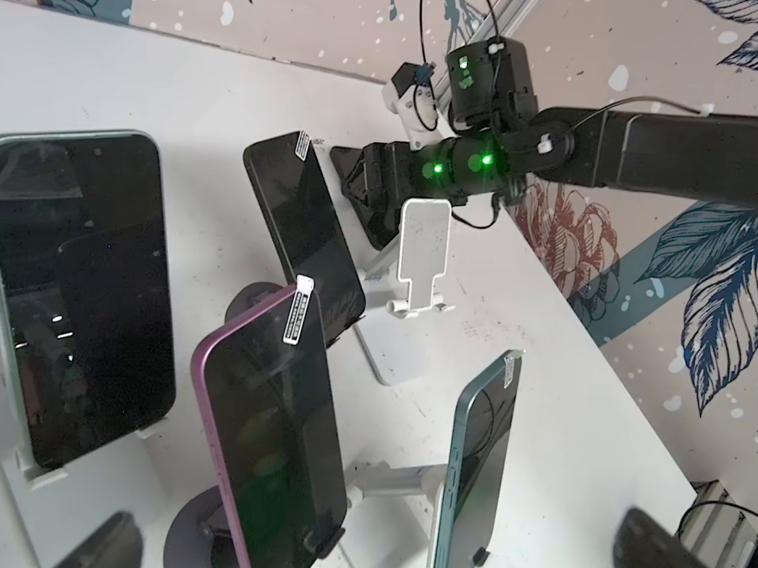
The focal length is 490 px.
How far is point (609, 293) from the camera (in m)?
0.767
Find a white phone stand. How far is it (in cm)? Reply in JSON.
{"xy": [404, 270], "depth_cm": 42.6}
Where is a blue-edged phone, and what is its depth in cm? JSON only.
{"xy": [467, 503], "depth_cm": 28.9}
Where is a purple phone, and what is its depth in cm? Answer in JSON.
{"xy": [259, 370], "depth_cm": 21.4}
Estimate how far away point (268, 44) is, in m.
0.696
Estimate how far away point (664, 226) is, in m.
0.700
